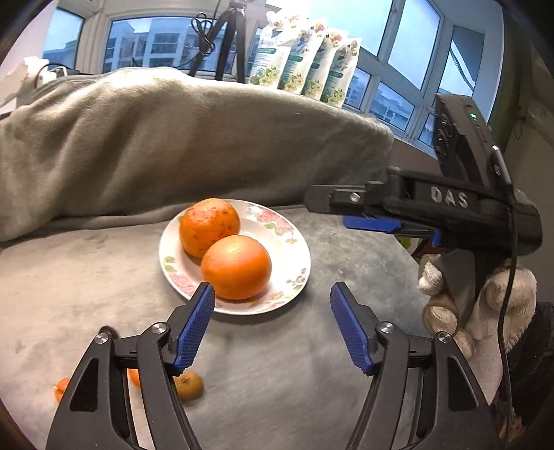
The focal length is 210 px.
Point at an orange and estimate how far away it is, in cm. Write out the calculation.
Location: (235, 264)
Endpoints: (215, 242), (259, 292)
Span in pixels = √((259 − 215)² + (292 − 242)²) = 67 px
Actual span ≈ 6.3 cm
Depth = focal length × actual span / span in pixels = 210 × 6.3 / 67 = 19.7 cm
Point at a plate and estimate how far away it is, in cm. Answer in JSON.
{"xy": [285, 244], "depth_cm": 28.5}
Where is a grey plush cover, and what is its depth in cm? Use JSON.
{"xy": [125, 141], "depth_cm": 20.0}
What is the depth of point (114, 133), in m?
0.18
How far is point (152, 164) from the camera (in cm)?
23.1
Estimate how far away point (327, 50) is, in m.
0.36
